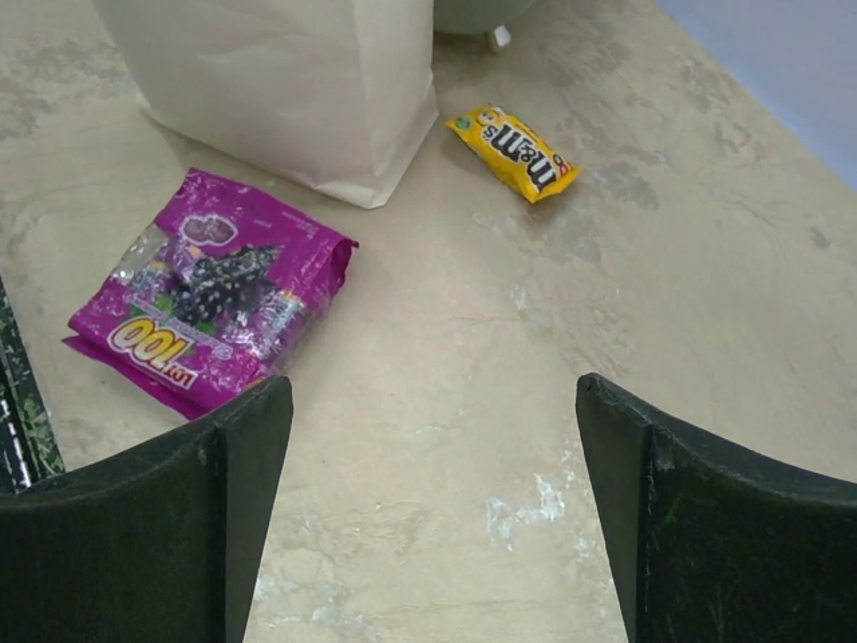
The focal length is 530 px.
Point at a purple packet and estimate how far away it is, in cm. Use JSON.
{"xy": [206, 307], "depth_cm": 35.9}
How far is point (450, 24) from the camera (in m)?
0.511
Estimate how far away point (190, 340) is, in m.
0.350
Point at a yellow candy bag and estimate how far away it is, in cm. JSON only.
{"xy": [510, 148], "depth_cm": 45.7}
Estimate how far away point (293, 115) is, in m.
0.357
